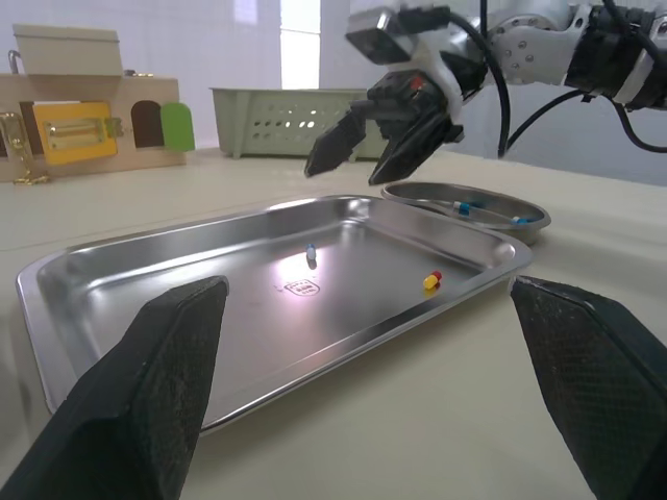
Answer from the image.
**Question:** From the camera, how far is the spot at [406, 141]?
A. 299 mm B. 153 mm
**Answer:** A

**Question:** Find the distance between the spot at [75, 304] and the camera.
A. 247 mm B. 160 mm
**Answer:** A

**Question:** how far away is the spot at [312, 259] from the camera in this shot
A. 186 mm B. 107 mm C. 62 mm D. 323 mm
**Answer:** D

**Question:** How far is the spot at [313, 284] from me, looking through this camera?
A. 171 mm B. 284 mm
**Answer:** B

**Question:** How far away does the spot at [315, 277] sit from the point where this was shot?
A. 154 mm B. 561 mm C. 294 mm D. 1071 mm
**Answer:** C

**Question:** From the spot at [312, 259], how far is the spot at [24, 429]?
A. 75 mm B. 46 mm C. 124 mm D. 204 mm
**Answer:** D

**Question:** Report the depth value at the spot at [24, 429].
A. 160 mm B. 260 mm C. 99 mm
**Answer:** A

